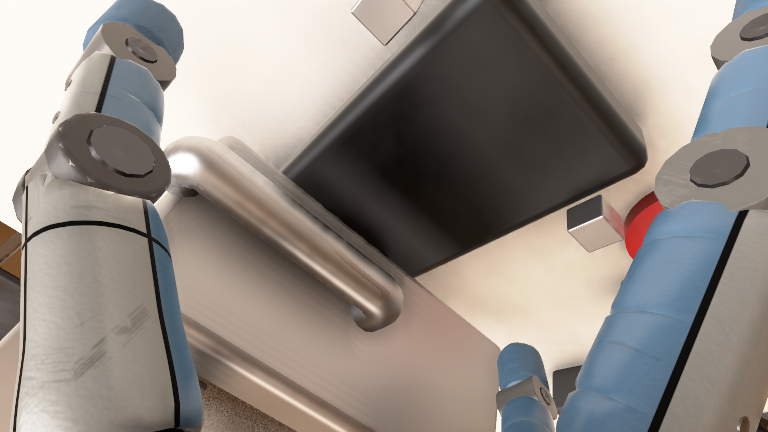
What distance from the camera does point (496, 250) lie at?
0.258m

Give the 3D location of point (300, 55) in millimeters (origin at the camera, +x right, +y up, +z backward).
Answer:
(-39, 76, -204)

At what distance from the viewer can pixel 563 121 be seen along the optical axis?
162mm

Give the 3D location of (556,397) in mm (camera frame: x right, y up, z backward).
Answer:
(124, -130, -310)

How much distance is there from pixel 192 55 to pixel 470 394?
0.686ft

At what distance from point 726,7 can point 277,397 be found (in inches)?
7.76

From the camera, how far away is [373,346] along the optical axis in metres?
0.157

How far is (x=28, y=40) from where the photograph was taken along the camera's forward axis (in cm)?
24.3

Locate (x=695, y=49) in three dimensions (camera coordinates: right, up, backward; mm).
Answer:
(114, 61, -159)

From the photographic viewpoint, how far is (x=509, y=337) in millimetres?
315

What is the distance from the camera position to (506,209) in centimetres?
19.8

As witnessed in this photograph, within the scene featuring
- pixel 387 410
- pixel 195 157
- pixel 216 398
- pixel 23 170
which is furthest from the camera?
pixel 216 398

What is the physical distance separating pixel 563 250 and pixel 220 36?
0.212 m

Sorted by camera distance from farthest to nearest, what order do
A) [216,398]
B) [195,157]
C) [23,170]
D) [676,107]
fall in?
[216,398] > [23,170] > [676,107] > [195,157]

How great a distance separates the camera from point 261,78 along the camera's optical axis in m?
0.219

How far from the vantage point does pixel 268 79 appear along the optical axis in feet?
0.715

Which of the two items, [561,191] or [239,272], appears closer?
[239,272]

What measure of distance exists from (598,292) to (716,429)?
24.0cm

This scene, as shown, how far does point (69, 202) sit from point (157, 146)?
0.055ft

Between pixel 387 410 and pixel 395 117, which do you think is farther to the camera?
pixel 395 117

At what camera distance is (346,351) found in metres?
0.149

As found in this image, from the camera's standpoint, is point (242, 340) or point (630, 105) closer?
point (242, 340)
